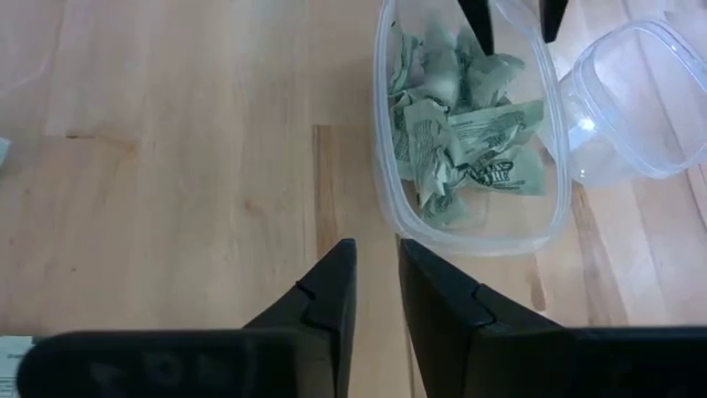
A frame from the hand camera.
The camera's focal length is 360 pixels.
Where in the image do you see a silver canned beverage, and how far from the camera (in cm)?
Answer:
The camera can't see the silver canned beverage from here.
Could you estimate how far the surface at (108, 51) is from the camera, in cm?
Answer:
19.0 centimeters.
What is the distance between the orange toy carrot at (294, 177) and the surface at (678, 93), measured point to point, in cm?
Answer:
There isn't an orange toy carrot in this view.
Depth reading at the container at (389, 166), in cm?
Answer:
16.7 centimeters.
